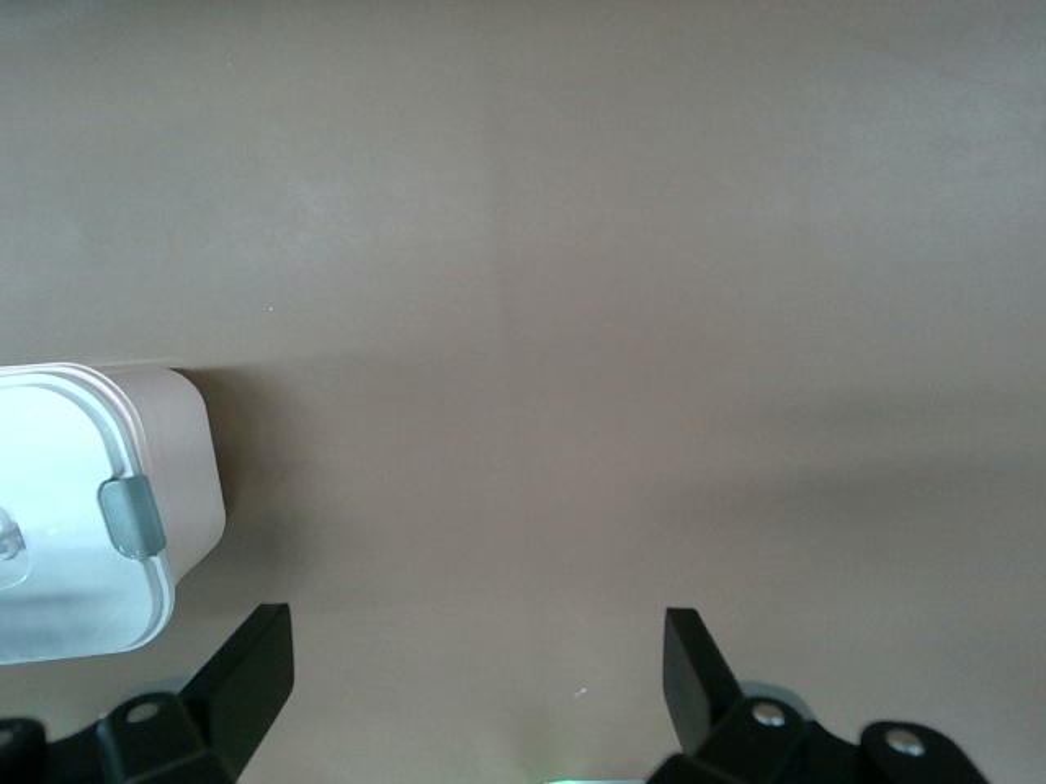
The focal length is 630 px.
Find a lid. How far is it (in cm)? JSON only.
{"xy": [85, 572], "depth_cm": 48.9}
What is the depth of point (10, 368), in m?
0.479
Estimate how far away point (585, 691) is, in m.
0.651
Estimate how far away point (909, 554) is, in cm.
59.7
